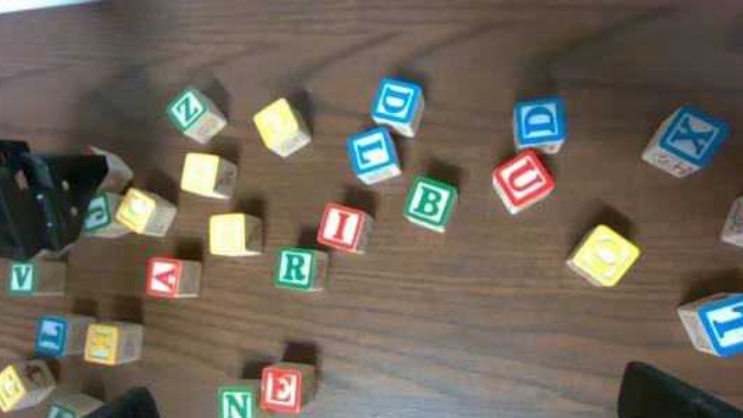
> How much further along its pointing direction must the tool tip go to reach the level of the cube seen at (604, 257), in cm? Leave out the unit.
18.9
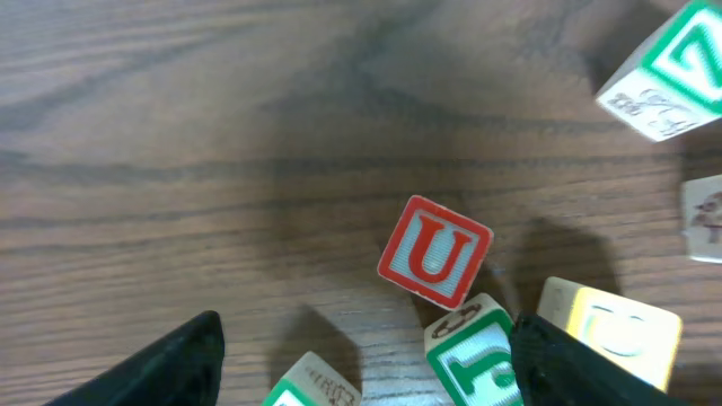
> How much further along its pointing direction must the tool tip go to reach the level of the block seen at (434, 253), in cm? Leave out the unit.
3.2
